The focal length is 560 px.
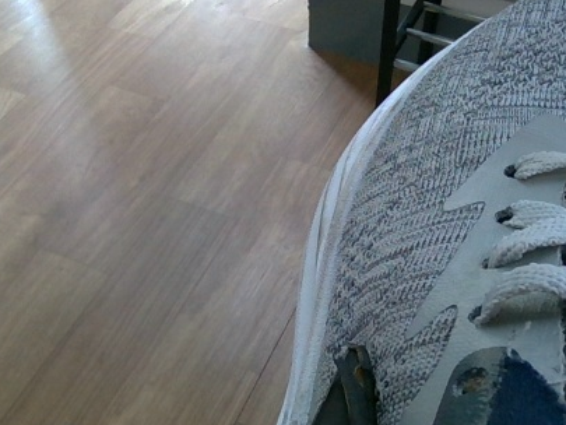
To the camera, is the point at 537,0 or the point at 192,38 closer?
the point at 537,0

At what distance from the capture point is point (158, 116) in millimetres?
862

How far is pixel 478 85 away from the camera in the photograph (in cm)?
12.8

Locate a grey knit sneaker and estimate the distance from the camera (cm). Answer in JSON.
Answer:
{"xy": [491, 179], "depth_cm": 10.4}

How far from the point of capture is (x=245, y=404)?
579mm

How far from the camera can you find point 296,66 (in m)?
0.931

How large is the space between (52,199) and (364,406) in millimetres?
759

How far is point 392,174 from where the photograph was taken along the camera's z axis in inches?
4.80

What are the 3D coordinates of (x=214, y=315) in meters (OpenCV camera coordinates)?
(-0.078, 0.119, 0.645)

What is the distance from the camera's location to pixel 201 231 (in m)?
0.720

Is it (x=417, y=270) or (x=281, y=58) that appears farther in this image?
(x=281, y=58)

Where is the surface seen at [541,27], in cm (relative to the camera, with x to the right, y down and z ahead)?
(6.4, -4.6, 13.6)

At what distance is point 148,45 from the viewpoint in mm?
979

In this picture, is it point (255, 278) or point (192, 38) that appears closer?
point (255, 278)

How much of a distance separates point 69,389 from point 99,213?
239mm

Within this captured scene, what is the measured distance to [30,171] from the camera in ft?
2.624

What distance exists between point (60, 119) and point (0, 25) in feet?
0.986

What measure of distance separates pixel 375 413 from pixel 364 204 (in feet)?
0.183
